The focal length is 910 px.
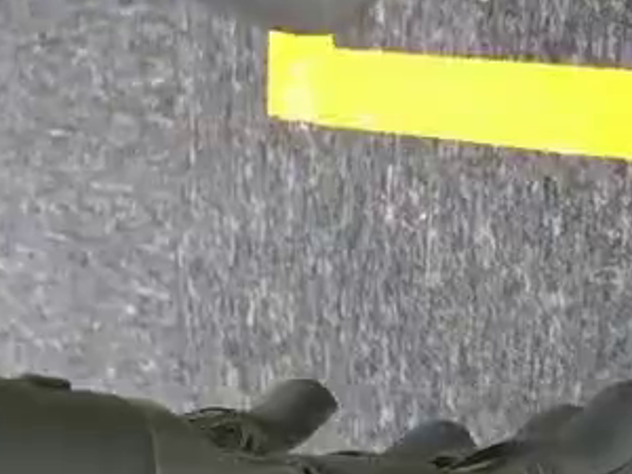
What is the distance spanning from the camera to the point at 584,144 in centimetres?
68.0

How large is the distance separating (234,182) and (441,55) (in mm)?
234

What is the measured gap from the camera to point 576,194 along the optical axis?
2.259ft

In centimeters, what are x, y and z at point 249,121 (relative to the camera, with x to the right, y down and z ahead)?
(-5.7, -10.2, 84.1)

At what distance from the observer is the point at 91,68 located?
93.1 centimetres

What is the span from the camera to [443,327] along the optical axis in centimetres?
76.6

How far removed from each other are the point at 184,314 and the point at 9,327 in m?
0.253

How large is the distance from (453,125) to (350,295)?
7.08 inches

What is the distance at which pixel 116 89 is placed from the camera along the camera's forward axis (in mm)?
917

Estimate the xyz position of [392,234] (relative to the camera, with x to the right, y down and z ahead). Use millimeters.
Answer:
(67, -1, 780)

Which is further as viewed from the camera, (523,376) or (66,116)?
(66,116)

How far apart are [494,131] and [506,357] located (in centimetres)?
18.4

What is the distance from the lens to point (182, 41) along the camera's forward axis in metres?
0.868

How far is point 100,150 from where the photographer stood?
941 millimetres

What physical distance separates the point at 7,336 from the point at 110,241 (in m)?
0.203

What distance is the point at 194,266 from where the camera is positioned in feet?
2.956

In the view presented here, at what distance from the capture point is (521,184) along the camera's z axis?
71.1cm

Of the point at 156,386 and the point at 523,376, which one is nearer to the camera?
the point at 523,376

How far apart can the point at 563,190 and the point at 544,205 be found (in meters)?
0.019

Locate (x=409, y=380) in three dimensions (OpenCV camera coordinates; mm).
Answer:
(83, 126, 793)
